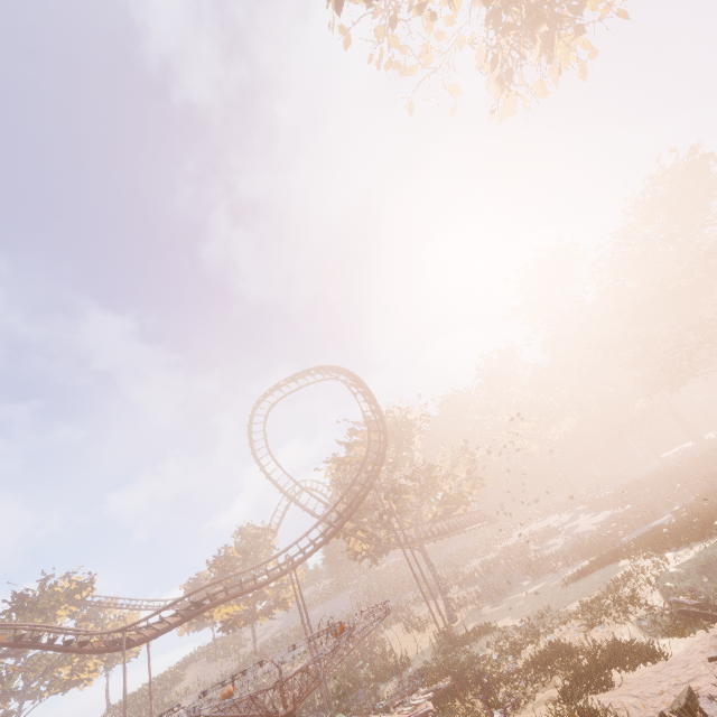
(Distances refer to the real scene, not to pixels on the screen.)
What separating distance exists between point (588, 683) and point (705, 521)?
11491 mm

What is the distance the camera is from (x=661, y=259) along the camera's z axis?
53.3 m

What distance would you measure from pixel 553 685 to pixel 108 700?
6882 cm

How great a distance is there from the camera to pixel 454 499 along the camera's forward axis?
3353 centimetres

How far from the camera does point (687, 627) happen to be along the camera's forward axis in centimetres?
1047

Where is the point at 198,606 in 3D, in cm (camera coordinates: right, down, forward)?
(-1004, 1561, 2255)

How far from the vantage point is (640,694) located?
859 centimetres

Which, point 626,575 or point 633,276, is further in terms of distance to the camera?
point 633,276

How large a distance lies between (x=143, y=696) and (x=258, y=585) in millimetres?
49921

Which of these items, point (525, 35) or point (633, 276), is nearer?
point (525, 35)

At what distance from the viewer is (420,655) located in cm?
2658

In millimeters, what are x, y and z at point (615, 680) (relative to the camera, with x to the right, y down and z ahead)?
(7149, 8956, 9969)

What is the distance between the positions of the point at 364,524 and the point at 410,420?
1097 cm

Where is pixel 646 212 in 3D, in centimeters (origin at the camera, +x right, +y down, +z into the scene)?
(4142, -2099, 5147)

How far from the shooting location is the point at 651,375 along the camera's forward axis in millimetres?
50781

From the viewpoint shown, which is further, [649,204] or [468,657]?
[649,204]

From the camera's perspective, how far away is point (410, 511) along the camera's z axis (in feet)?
113

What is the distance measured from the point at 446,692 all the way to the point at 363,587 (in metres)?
52.2

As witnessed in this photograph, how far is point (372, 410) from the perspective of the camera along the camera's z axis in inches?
1101

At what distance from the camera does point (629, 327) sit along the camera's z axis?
170 ft

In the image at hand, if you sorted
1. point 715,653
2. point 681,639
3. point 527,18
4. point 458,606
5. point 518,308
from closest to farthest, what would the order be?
point 715,653 → point 681,639 → point 527,18 → point 458,606 → point 518,308

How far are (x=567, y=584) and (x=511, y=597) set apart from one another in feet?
33.5

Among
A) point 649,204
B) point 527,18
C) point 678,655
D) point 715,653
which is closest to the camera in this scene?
point 715,653
